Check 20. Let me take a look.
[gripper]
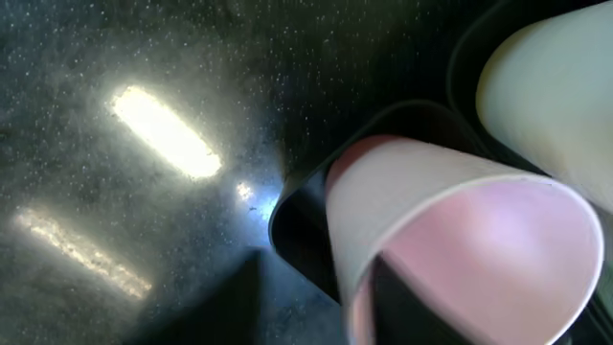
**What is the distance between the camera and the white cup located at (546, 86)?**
approx. 11.2 centimeters

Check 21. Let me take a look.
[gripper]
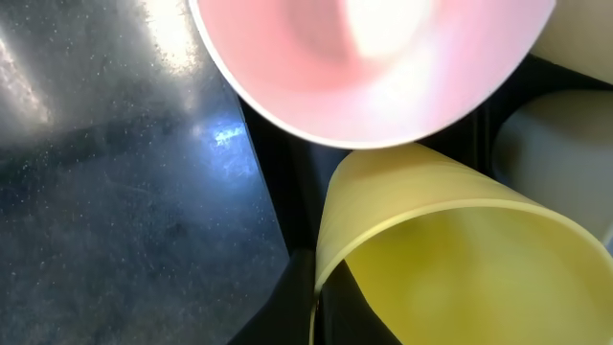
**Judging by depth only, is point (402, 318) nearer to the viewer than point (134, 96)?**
yes

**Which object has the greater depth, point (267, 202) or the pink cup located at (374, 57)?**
point (267, 202)

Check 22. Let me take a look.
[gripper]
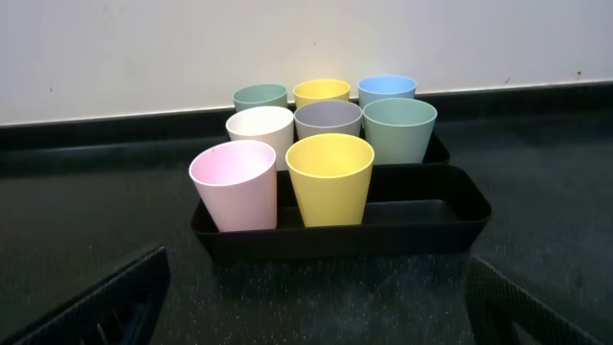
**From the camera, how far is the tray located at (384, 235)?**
approx. 26.6 centimeters

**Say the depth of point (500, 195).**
approx. 33.4 centimeters

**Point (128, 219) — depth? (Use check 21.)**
approx. 18.7 centimeters

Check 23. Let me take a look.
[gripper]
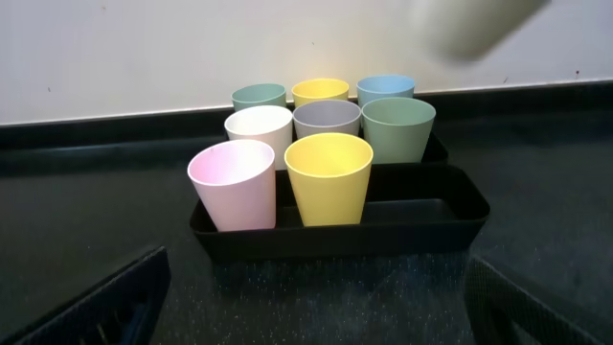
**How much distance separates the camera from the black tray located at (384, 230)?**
approx. 26.2 centimeters

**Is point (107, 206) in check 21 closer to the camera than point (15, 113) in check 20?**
no

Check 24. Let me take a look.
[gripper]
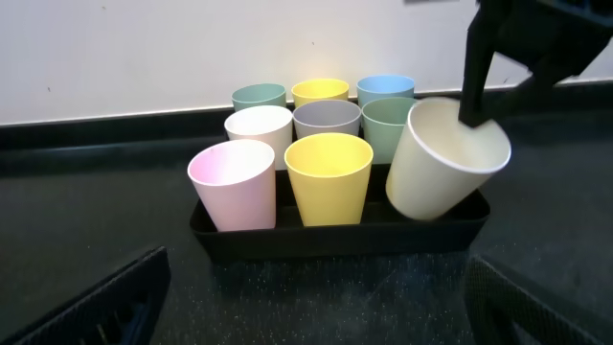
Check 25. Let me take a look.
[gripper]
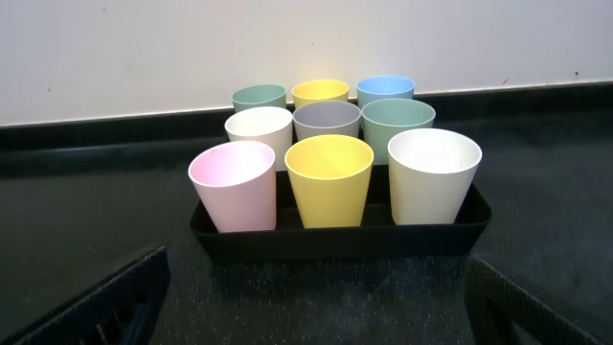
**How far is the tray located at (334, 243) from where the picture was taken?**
approx. 27.4 centimeters

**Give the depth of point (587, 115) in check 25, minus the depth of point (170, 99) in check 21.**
31.0 centimeters

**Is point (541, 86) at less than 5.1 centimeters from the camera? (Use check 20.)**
no

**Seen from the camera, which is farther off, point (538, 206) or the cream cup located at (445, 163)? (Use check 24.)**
point (538, 206)

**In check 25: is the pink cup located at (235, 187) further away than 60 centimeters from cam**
no

